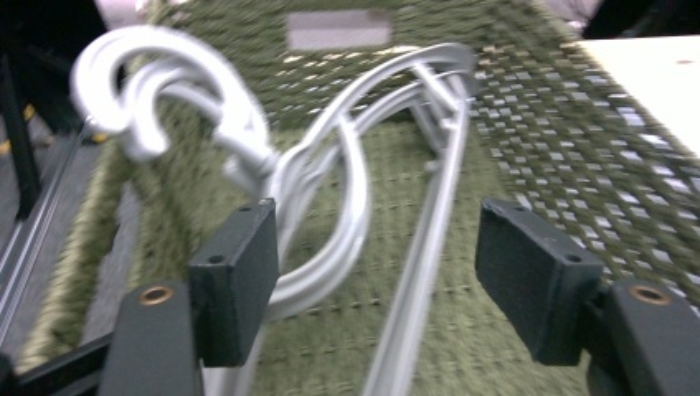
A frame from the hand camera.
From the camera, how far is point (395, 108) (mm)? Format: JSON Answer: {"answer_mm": 273}
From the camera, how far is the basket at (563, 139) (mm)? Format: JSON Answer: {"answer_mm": 229}
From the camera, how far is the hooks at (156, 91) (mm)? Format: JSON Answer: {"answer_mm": 158}
